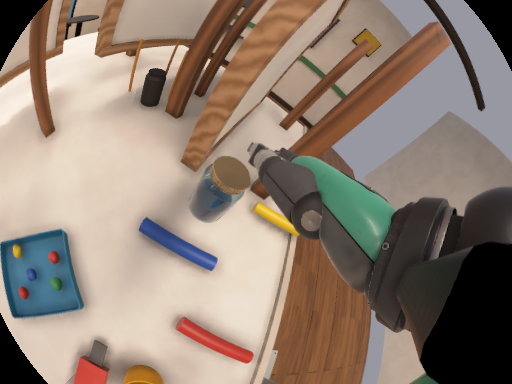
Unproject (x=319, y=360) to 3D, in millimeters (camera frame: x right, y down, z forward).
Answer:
(641, 1701, 1029)

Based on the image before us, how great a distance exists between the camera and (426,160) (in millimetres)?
2980

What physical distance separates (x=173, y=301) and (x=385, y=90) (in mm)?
628

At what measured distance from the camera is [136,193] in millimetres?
337

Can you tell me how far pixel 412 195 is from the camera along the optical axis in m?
3.074

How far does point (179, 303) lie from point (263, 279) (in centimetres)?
22.9

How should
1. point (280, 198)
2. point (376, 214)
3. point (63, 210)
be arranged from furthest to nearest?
point (63, 210)
point (280, 198)
point (376, 214)

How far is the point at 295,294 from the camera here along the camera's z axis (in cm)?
134.4

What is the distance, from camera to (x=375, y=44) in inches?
77.00

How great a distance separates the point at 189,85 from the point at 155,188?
328 mm

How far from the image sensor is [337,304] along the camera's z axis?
61.21 inches

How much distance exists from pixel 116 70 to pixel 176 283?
899 mm

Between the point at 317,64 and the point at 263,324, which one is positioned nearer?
the point at 263,324

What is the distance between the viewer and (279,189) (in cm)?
11.4

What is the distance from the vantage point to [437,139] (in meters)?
2.740

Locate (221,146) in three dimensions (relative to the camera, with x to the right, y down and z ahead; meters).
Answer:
(-0.123, -0.163, 0.587)

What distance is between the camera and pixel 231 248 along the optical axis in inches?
16.41

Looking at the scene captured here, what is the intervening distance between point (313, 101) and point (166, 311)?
3.471ft

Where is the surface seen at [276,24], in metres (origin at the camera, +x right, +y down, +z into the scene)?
(0.033, -0.272, 0.180)

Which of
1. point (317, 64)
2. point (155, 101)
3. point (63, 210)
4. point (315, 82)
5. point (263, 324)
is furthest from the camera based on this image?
point (315, 82)

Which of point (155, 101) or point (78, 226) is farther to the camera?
point (155, 101)

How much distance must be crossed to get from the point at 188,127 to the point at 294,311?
1.583 m

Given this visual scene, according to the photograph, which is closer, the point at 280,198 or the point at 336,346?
the point at 280,198
